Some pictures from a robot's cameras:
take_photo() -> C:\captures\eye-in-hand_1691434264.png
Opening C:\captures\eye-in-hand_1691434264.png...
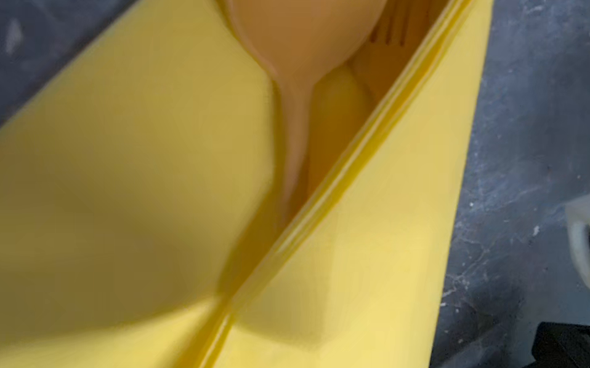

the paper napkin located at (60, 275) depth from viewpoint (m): 0.101
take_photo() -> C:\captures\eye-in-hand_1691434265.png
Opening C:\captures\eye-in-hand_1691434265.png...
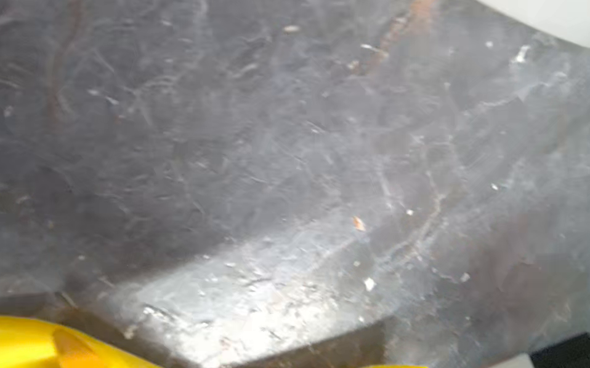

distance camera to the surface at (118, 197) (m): 0.126
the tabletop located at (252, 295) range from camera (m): 0.145
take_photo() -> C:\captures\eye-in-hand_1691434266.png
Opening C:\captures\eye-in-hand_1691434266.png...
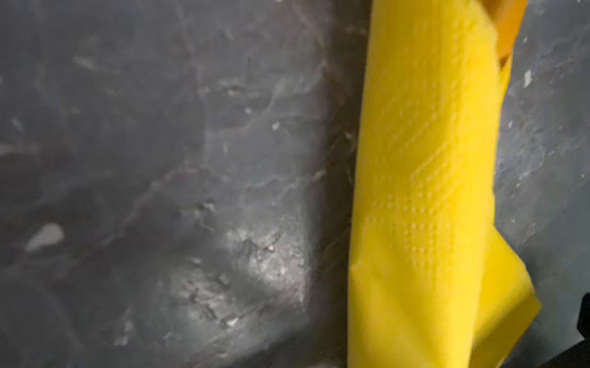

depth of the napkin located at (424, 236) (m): 0.080
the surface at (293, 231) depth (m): 0.095
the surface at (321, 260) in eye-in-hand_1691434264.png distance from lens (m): 0.112
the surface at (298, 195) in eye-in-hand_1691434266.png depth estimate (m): 0.094
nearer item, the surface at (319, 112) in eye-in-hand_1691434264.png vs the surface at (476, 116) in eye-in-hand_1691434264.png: surface at (319, 112) in eye-in-hand_1691434264.png
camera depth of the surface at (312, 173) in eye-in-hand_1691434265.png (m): 0.147
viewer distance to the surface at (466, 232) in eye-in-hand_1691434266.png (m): 0.079
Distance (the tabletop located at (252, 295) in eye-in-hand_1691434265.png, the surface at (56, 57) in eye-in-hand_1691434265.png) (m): 0.085
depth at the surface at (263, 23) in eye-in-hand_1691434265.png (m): 0.135
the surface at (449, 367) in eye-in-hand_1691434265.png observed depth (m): 0.187
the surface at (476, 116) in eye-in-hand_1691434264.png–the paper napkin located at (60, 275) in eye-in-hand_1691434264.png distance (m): 0.134
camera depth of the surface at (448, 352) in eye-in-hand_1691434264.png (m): 0.173
